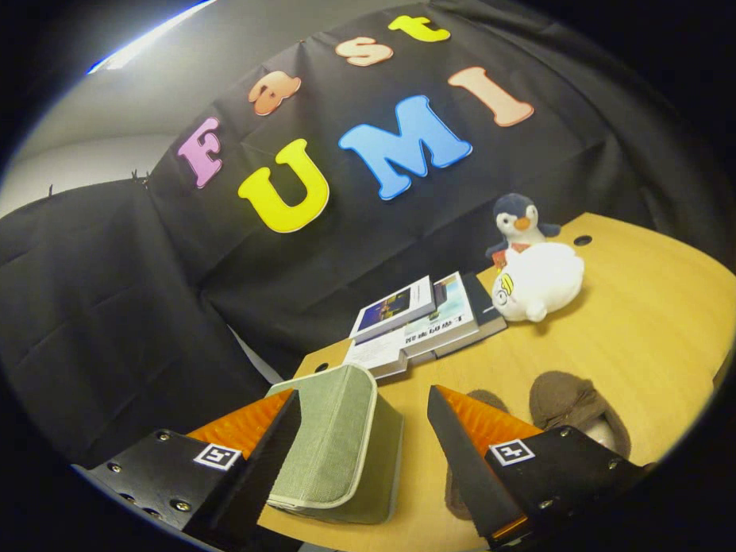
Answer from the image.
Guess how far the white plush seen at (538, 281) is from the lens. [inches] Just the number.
15
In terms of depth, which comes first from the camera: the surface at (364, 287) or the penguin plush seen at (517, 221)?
penguin plush seen at (517, 221)
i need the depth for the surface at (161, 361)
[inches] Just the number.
27
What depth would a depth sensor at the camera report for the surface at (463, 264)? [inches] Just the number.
32
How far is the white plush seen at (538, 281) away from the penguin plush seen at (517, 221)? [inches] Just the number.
7
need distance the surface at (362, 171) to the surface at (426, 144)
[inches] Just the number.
9
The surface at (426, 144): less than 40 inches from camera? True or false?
true
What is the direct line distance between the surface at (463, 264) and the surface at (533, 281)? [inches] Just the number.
17
